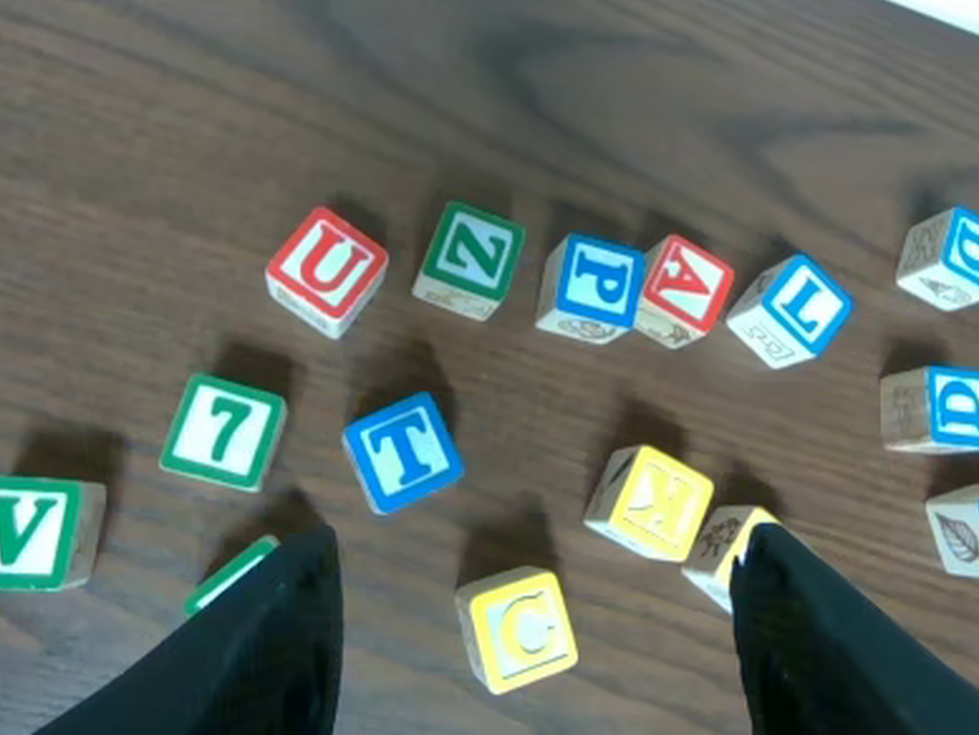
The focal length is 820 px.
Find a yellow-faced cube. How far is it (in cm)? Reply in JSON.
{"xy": [513, 607], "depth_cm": 25.8}
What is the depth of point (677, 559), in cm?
27.8
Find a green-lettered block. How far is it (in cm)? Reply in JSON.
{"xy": [220, 445], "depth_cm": 25.0}
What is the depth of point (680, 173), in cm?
35.2
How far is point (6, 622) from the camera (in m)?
0.25
